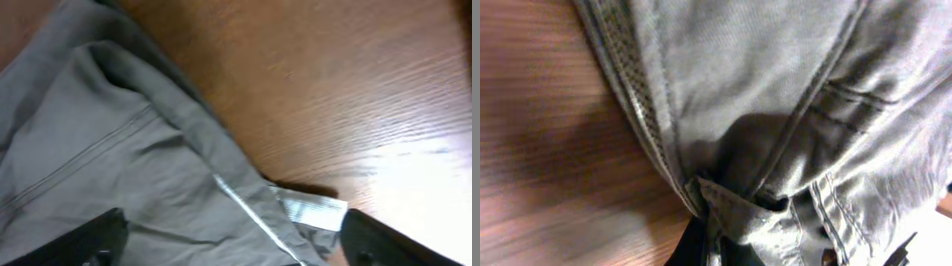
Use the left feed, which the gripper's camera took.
**Give the depth of the spot at (180, 213) relative to the camera.
[A] 16 inches
[B] 9 inches**
B

**Report the depth value at the grey cloth at (148, 170).
[A] 8 inches
[B] 6 inches**
A

**Given the white label at (313, 211) and the spot at (318, 62), return the one closer to the camera.
[A] the spot at (318, 62)
[B] the white label at (313, 211)**
A

